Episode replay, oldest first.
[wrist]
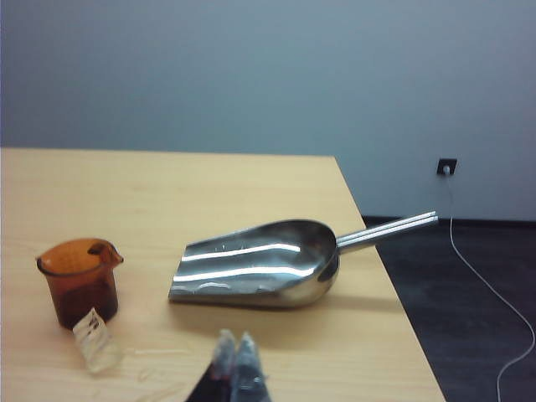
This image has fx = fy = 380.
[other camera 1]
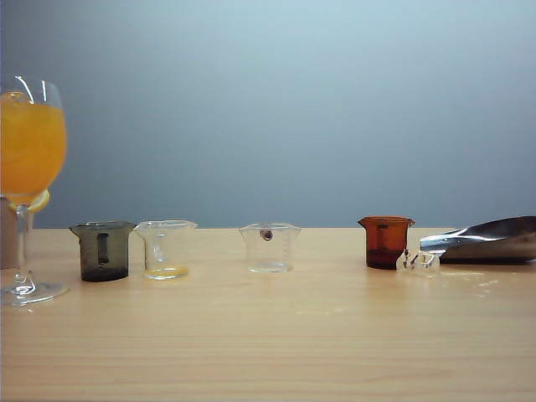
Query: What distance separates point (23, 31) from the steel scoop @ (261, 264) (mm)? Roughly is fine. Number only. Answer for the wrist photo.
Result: 1823
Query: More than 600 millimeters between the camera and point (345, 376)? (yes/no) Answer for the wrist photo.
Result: No.
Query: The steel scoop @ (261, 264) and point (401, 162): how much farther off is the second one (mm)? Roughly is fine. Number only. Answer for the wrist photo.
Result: 1591
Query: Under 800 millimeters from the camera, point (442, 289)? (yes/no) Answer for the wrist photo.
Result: No.
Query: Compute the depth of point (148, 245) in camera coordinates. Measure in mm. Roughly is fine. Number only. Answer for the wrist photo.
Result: 454
